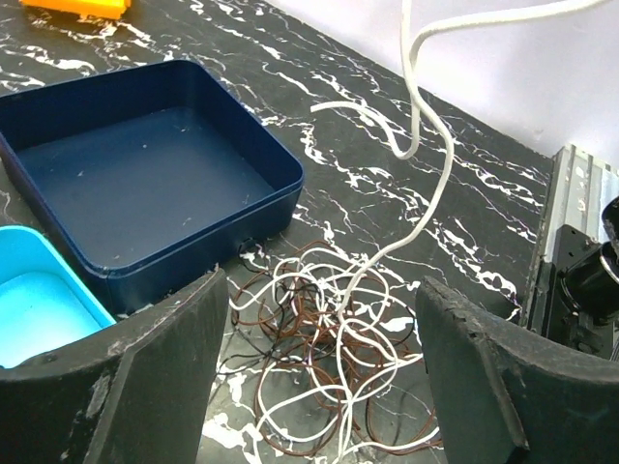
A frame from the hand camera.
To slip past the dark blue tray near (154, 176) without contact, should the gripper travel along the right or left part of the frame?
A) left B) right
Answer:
B) right
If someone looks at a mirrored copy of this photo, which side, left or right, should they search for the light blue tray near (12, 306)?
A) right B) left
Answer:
A) right
